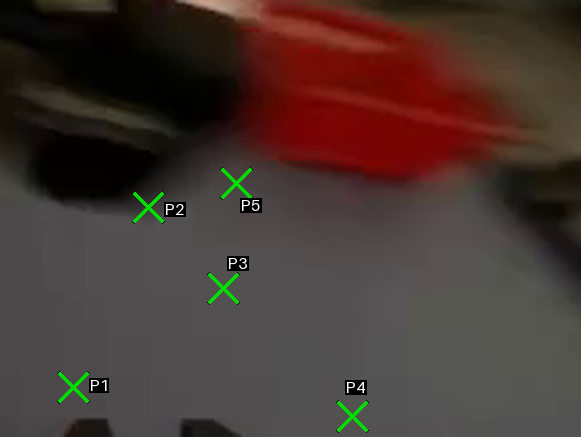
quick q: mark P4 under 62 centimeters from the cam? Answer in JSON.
{"estimate": true}
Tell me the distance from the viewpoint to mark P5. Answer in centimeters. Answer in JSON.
{"estimate_cm": 50.3}
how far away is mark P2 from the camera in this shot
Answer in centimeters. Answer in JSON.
{"estimate_cm": 43.6}
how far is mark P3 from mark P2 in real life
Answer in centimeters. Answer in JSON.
{"estimate_cm": 6.1}
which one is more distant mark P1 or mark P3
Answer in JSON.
{"estimate": "mark P3"}
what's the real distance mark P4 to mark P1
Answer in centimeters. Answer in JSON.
{"estimate_cm": 12.6}
